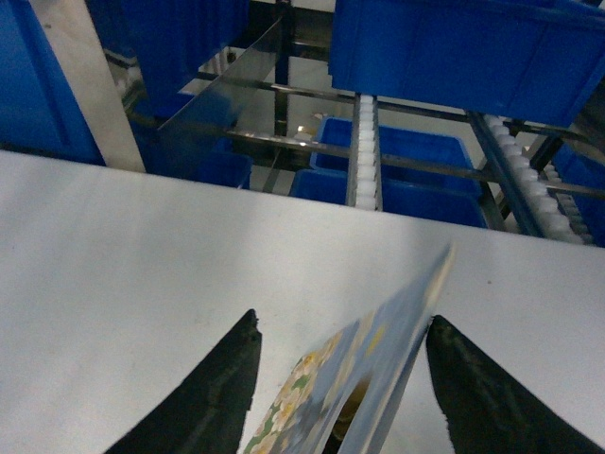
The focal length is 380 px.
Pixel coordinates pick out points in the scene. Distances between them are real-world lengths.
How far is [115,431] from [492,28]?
0.68 m

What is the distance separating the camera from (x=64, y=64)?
265 mm

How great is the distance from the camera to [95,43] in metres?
0.25

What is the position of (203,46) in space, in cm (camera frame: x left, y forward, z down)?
(18.2, 64.7, -32.2)

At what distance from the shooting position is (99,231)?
0.30 m

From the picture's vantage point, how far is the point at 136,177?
1.090 feet

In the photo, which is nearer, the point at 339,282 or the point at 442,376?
the point at 442,376

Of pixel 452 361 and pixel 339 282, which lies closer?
pixel 452 361

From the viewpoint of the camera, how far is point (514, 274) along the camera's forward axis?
300 millimetres

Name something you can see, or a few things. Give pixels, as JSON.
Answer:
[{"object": "bag", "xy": [363, 379]}]

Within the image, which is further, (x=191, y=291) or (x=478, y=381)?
(x=191, y=291)

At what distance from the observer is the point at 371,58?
0.62m

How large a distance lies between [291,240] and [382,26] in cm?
45.4

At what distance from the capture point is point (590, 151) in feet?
2.32

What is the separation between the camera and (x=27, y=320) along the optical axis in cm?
25.0

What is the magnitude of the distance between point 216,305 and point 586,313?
0.27 m

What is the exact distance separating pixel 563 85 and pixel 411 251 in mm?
528

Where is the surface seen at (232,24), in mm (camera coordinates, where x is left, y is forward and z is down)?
(165, 793, -443)
